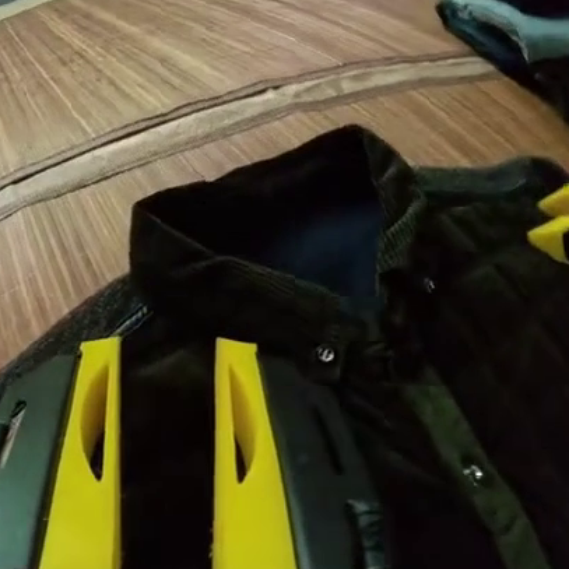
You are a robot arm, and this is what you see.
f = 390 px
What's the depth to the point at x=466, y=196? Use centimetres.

approx. 29.0 cm

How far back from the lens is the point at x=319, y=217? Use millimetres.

approx. 245 mm

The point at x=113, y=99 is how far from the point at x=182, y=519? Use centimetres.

approx. 35.7 cm

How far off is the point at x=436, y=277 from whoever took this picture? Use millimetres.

approx. 229 mm

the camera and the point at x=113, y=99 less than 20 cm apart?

no

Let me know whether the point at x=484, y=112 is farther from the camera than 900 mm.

no

